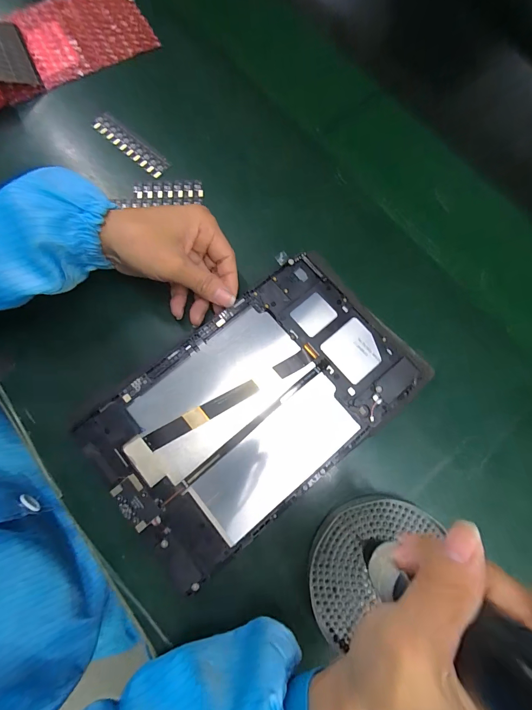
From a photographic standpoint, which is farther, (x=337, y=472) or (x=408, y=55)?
(x=408, y=55)

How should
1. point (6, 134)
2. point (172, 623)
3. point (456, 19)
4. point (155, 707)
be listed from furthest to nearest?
point (456, 19) > point (6, 134) > point (172, 623) > point (155, 707)

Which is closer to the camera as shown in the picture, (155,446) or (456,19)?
(155,446)

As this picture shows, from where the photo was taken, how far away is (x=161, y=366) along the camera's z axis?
10.70 inches

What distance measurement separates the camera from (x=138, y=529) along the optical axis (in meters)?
0.244

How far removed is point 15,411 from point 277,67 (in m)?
1.054

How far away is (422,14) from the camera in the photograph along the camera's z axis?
0.847 meters

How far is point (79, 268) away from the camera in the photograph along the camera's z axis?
0.274 metres

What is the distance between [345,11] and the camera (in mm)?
780

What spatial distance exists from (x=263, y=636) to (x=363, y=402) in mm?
168

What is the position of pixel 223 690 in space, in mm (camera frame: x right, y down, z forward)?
(-24, 191, 193)

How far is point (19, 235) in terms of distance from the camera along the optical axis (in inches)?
9.21

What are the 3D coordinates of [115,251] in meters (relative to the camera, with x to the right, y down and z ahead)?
(-0.113, -0.078, 0.254)

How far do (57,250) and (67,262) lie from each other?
0.61 inches

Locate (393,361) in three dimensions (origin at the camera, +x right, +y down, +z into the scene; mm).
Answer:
(103, 5, 275)

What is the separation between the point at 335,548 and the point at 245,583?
75 mm

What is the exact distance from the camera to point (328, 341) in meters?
0.278

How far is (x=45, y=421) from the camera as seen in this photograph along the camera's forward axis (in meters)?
0.285

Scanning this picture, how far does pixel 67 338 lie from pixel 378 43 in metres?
1.103

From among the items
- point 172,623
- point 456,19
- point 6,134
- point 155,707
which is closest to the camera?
point 155,707

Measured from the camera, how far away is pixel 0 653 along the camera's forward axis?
23.0cm

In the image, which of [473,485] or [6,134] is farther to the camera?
[6,134]

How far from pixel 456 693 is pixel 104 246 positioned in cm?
31.2
